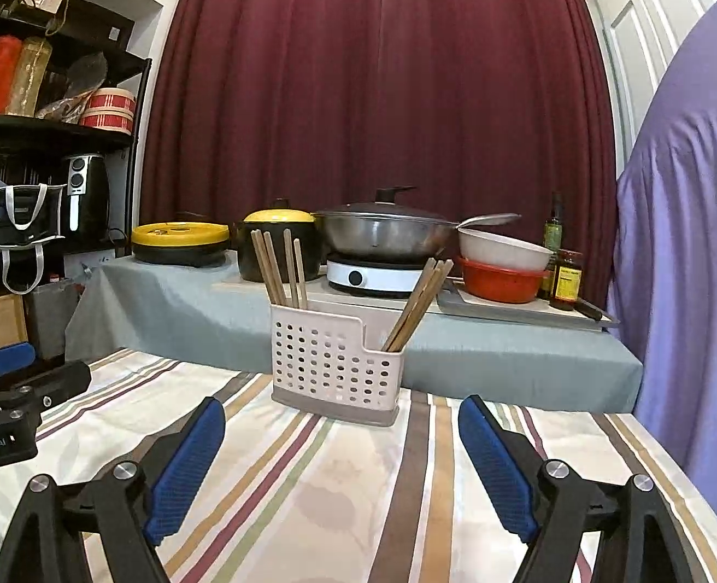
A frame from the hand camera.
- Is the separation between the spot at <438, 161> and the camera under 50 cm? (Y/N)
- N
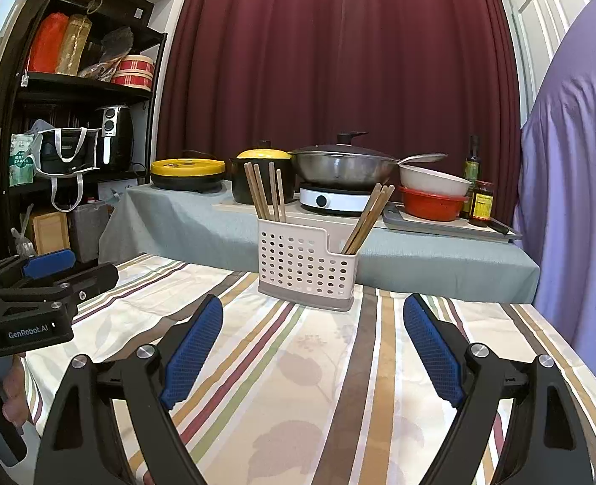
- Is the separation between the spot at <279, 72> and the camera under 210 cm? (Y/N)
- Y
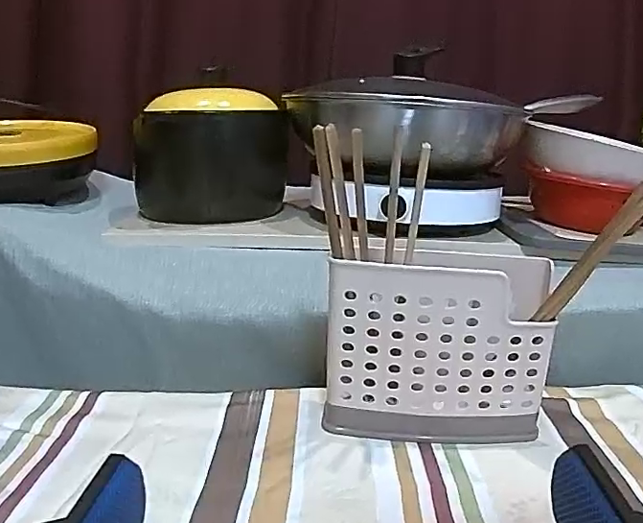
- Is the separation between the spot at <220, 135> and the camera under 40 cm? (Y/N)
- N
